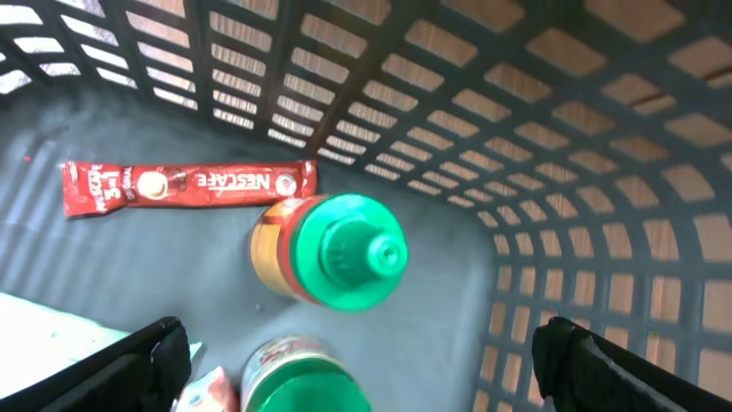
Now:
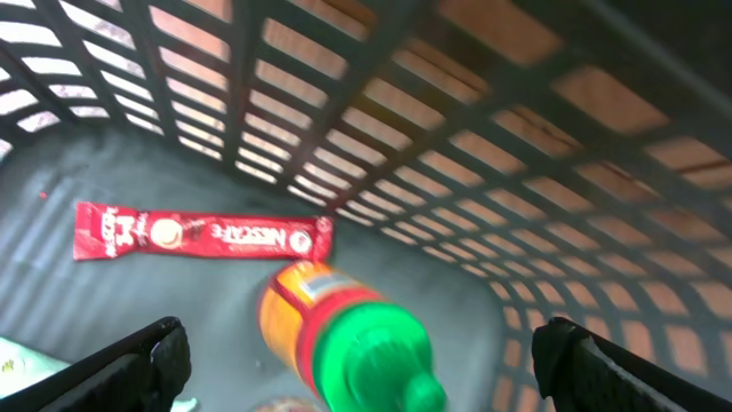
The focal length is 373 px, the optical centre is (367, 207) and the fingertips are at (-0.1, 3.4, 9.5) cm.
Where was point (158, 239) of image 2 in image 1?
[145, 191]
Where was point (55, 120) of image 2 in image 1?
[26, 80]
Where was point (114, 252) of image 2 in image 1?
[104, 207]
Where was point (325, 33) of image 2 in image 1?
out of view
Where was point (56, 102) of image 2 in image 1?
[25, 59]
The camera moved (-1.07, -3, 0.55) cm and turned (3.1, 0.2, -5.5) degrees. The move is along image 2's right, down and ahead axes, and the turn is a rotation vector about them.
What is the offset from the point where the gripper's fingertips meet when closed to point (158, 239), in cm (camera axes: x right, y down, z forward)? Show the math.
Match in image 1: (145, 191)
Lens distortion: small
Corrected for the turn = (145, 191) rotated by (-3.1, -0.2, 5.5) degrees = (145, 190)
Parallax in y = 190 − 239 = -49 px
Pixels from centre = 190 − 207 = -17 px
Depth = (focal length × move down − pixels from centre × move ahead) / parallax = (373 × (-3) − (-17) × 0.55) / (-49) = (-1119 − (-9.35)) / (-49) = -1109.65 / (-49) = 22.6 cm
Right of the camera = (x − centre x) × depth / focal length = (158 − 367) × 22.6 / 373 = -12.7 cm
Down from the camera = (y − centre y) × depth / focal length = (239 − 207) × 22.6 / 373 = 1.9 cm
Offset = (right, down, depth) − fingertips = (-12.7, 1.9, 22.6) − (-0.1, 3.4, 9.5) = (-12.6, -1.5, 13.1) cm
Would closing now pinch that exact spot? no
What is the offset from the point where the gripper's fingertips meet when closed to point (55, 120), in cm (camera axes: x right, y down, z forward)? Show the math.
Match in image 1: (26, 80)
Lens distortion: small
Corrected for the turn = (26, 80) rotated by (-3.1, -0.2, 5.5) degrees = (43, 70)
Parallax in y = 70 − 120 = -50 px
Pixels from centre = 70 − 207 = -137 px
Depth = (focal length × move down − pixels from centre × move ahead) / parallax = (373 × (-3) − (-137) × 0.55) / (-50) = (-1119 − (-75.35)) / (-50) = -1043.65 / (-50) = 20.9 cm
Right of the camera ≈ -17.8 cm
Down from the camera ≈ -4.9 cm
Offset = (right, down, depth) − fingertips = (-17.8, -4.9, 20.9) − (-0.1, 3.4, 9.5) = (-17.7, -8.3, 11.4) cm
Would closing now pinch that exact spot? no
